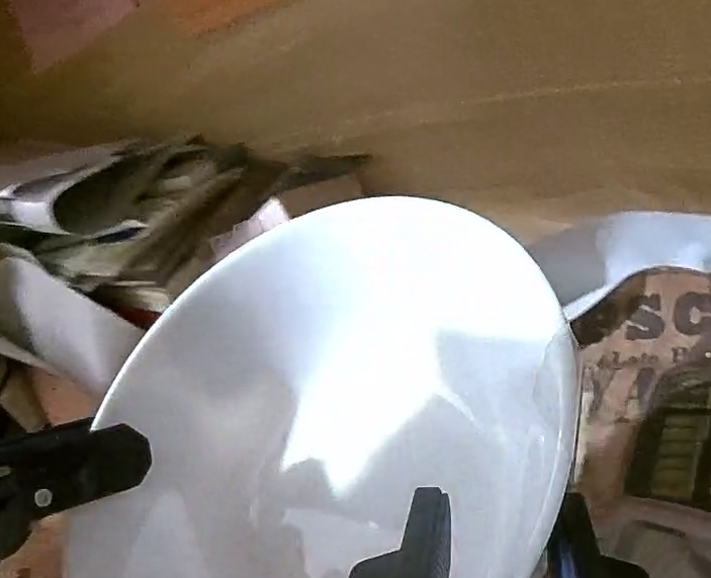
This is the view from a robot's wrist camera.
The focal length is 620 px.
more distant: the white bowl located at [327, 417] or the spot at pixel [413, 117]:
The spot at pixel [413, 117].
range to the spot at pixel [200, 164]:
16 inches.
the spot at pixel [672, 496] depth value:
8 inches.
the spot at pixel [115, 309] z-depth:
15 inches.
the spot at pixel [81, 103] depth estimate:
18 inches.
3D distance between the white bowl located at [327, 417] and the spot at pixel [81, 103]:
16 inches.
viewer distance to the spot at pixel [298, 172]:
14 inches.
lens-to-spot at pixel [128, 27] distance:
15 inches.
